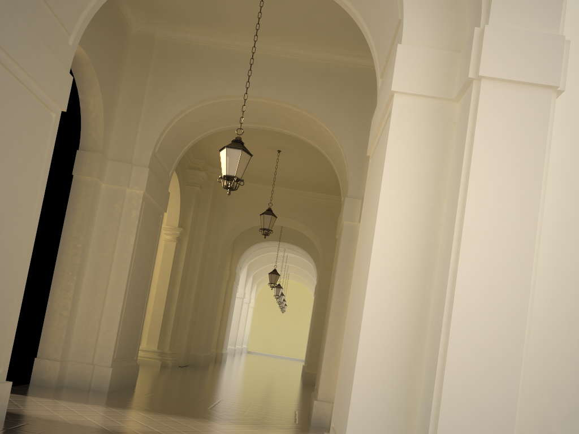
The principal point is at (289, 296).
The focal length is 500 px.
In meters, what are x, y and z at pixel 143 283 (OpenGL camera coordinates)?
(-2.83, 0.24, -9.58)

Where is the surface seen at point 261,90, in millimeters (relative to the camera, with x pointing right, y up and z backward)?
(-507, 3721, -8973)

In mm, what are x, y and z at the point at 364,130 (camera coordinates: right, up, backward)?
(1343, 2971, -8873)

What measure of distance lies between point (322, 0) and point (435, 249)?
551cm

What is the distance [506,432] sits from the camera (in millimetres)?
3578

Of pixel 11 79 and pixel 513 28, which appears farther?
pixel 11 79

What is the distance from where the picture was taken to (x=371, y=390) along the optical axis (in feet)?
13.2

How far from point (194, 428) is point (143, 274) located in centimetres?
394

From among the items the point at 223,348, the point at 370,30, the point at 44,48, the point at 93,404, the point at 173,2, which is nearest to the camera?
the point at 44,48

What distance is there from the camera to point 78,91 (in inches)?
322

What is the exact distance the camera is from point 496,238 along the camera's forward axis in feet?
12.2

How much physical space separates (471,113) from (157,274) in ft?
42.4

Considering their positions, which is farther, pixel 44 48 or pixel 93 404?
pixel 93 404

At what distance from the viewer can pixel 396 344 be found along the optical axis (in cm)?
404

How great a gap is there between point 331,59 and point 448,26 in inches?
201

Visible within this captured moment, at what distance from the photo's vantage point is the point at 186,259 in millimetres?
15841

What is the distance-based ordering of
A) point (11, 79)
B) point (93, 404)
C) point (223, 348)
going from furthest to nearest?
point (223, 348), point (93, 404), point (11, 79)

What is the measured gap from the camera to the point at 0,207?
490 centimetres

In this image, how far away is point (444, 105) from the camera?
4230 mm

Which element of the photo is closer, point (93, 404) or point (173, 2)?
point (93, 404)

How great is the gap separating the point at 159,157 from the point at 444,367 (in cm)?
747

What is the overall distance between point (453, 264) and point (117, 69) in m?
7.44

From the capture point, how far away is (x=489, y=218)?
3728 mm
